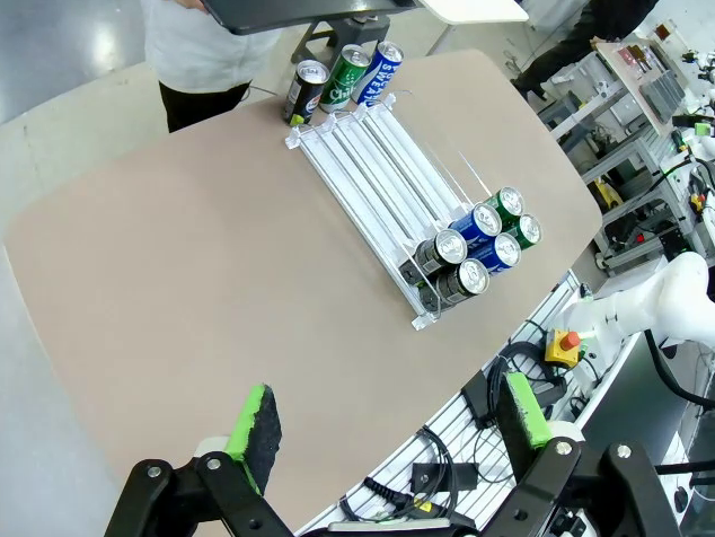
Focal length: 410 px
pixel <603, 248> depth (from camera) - 2245 millimeters
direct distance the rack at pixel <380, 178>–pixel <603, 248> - 2160 millimeters
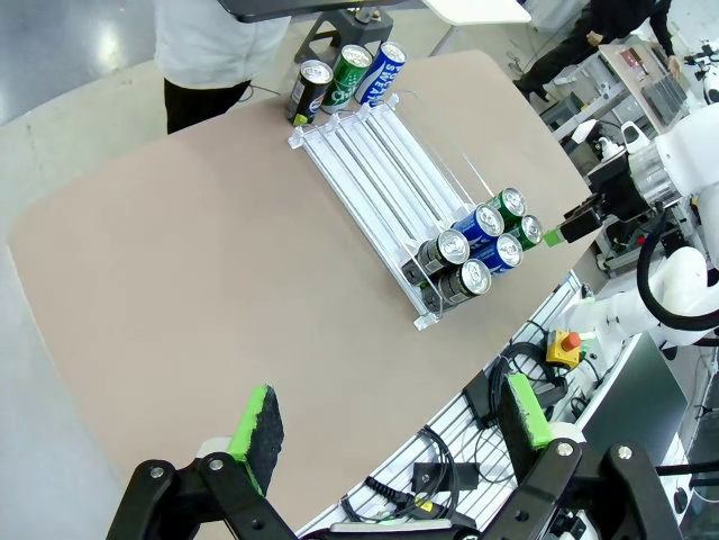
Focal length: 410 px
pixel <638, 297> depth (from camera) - 781 millimeters
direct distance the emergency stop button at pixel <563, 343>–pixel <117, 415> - 892 millimeters
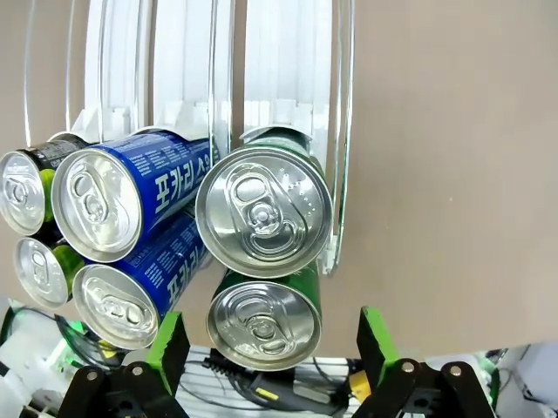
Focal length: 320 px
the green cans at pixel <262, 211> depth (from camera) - 115 millimeters
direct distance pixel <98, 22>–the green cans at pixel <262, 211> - 249 millimeters
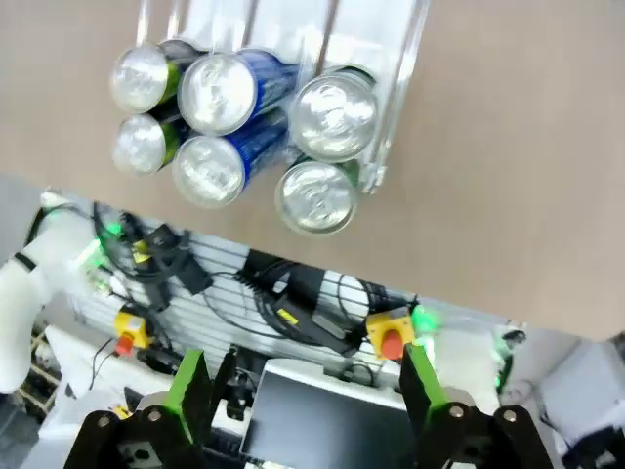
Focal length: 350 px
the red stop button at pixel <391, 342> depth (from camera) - 533 millimeters
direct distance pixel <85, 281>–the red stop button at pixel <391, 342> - 601 millimeters
